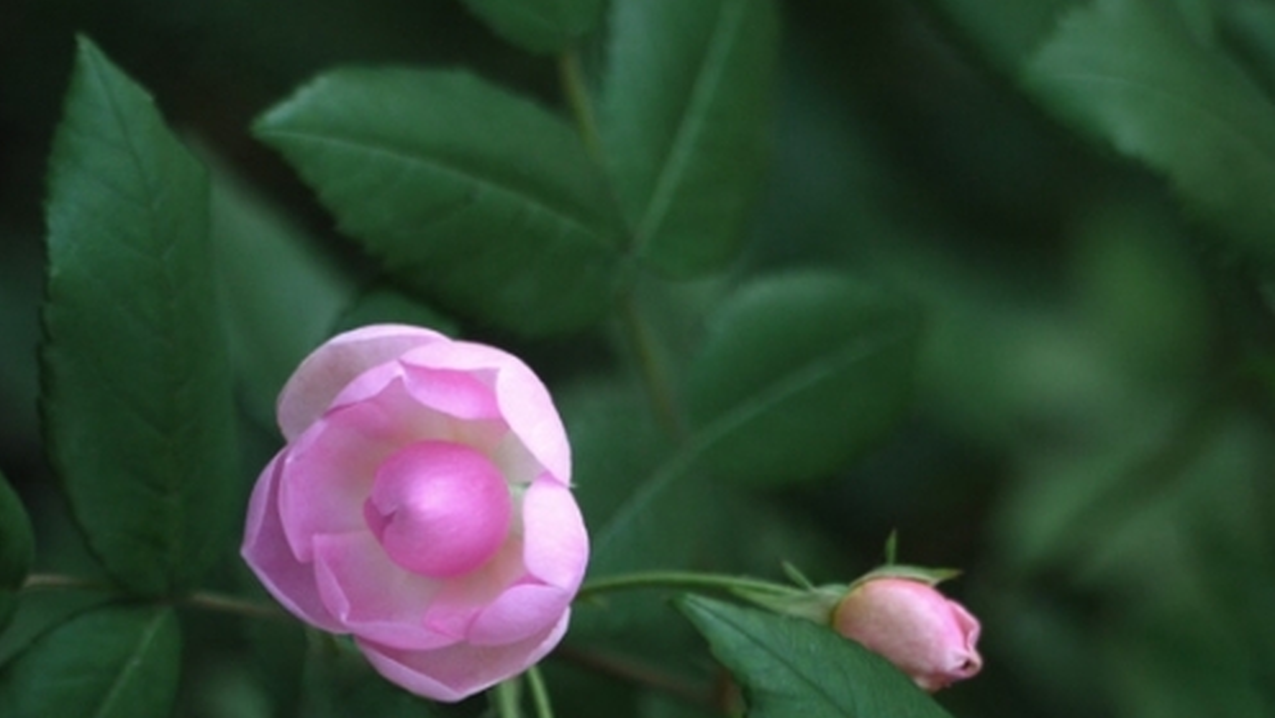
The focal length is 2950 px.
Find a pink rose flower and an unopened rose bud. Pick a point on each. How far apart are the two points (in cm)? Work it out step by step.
Pink rose flower: at (422, 509), depth ≈ 40.7 cm
Unopened rose bud: at (911, 629), depth ≈ 40.8 cm
Gap across the image ≈ 7.0 cm
Depth gap = 40.8 − 40.7 = 0.1 cm
Straight-line distance = √(gap across the image² + depth gap²) = √(7.0² + 0.1²) = 7.0 cm
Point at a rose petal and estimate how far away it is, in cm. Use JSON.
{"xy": [342, 370], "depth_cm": 40.4}
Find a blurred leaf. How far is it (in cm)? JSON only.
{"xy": [134, 339], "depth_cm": 41.8}
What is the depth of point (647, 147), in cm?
49.6
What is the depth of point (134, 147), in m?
0.41
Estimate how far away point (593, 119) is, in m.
0.50
